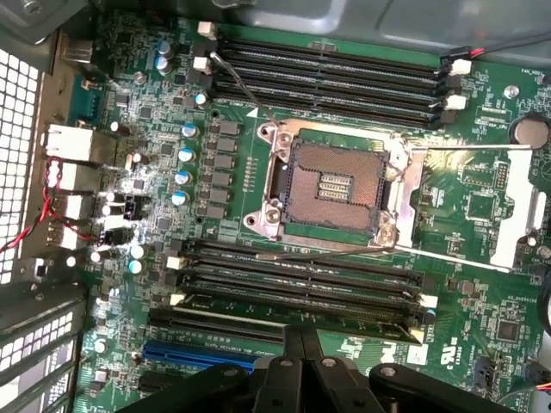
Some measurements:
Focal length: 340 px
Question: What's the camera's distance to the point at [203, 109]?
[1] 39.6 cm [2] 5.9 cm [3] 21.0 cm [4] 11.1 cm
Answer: 3

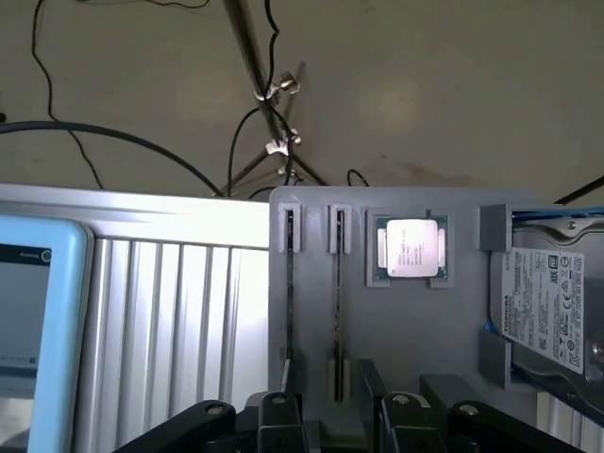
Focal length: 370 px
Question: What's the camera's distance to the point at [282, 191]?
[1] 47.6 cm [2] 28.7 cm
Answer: 2

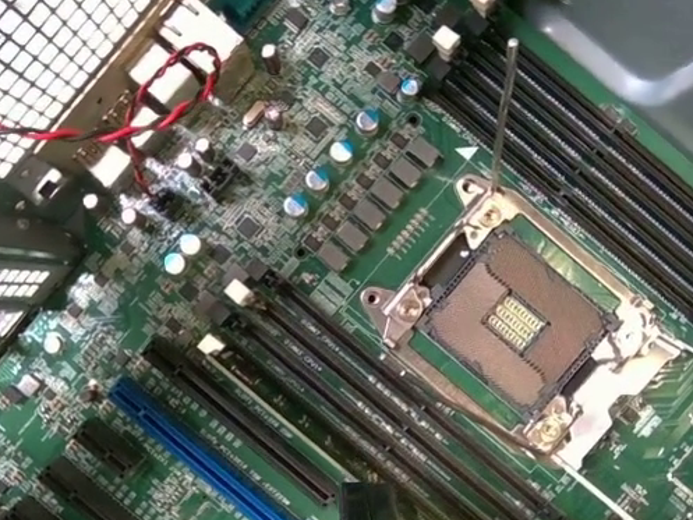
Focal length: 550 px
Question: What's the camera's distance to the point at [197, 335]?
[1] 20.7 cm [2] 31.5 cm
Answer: 1

